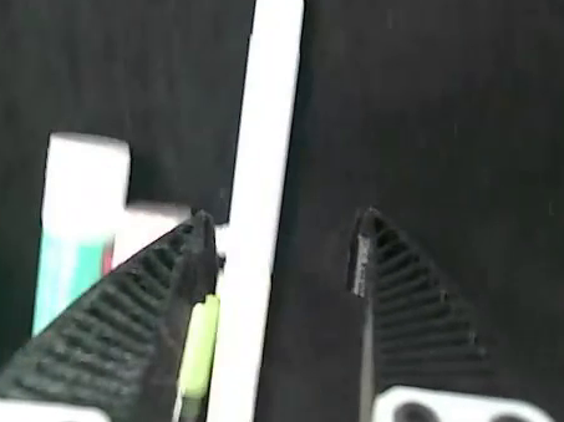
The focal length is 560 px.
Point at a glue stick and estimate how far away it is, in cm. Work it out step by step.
Location: (87, 173)
Endpoints: (43, 232), (113, 239)
Span in pixels = √((113 − 43)² + (239 − 232)²) = 70 px
Real span ≈ 1.8 cm
Depth = focal length × real span / span in pixels = 560 × 1.8 / 70 = 14.4 cm
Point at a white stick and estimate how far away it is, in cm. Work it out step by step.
Location: (273, 62)
Endpoints: (229, 216), (278, 222)
Span in pixels = √((278 − 229)² + (222 − 216)²) = 49 px
Real span ≈ 1.3 cm
Depth = focal length × real span / span in pixels = 560 × 1.3 / 49 = 14.9 cm
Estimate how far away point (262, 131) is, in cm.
14.6
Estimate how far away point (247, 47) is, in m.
0.152
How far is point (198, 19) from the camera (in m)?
0.152
